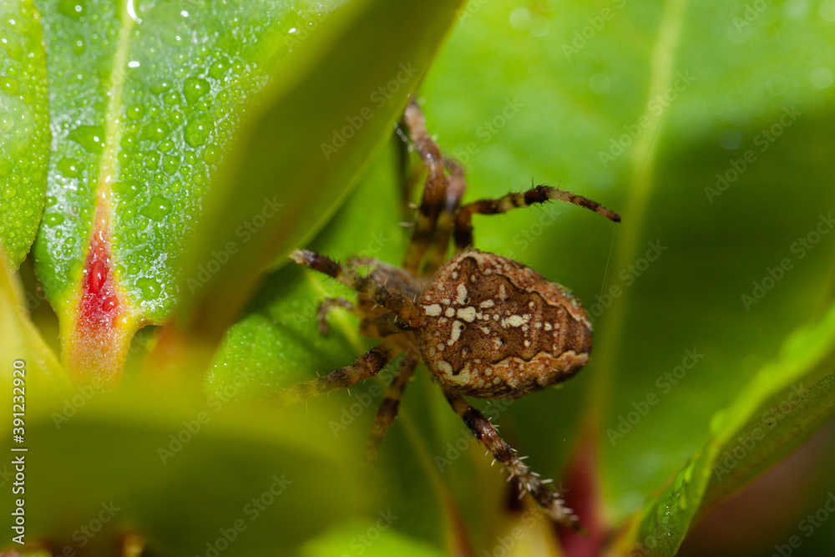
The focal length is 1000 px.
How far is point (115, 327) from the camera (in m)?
0.03
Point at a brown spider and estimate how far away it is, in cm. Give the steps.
Pixel: (460, 315)
Edge pixels: (407, 108), (567, 525)
Apparent size = sqrt((567 - 407)^2 + (525 - 108)^2) = 447 px
Physical size: about 2.0 cm
Distance = focal length * physical size / apparent size = 1000 * 2.0 / 447 = 4.5 cm
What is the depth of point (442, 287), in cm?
4.7
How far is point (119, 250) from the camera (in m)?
0.03
